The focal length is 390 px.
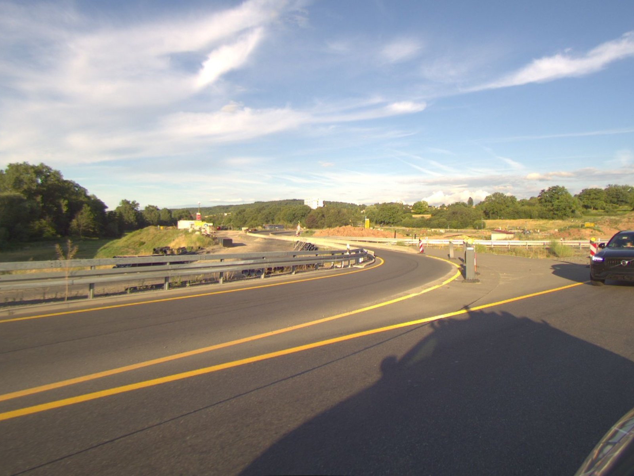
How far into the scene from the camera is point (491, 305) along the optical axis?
8878mm

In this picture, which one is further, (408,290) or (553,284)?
(553,284)

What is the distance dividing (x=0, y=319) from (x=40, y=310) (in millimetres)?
753

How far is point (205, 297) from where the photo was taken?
384 inches

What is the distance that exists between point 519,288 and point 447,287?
1983mm

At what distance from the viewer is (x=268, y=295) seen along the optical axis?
10.2 m

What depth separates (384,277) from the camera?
14789mm

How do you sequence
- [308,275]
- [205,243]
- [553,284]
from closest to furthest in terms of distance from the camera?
[553,284] < [308,275] < [205,243]

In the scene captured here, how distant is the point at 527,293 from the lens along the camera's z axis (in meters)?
10.9

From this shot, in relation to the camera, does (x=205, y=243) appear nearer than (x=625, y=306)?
No

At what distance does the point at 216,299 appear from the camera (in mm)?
9308

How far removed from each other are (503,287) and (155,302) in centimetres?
979

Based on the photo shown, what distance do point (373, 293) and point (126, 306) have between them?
19.7 ft

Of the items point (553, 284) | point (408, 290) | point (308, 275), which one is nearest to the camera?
point (408, 290)

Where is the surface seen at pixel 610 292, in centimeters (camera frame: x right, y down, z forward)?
(775, 139, 1060)

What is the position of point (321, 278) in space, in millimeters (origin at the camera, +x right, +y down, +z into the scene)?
(161, 1409, 14290)

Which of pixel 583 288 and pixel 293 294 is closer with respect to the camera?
pixel 293 294

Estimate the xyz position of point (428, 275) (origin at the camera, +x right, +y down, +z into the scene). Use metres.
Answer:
(4.48, 1.43, 15.84)

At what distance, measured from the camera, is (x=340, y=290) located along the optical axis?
11013 millimetres

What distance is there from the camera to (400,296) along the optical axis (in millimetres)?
10083

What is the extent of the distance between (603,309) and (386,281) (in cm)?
650

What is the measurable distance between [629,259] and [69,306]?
14.7m

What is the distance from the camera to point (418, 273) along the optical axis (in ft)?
55.4
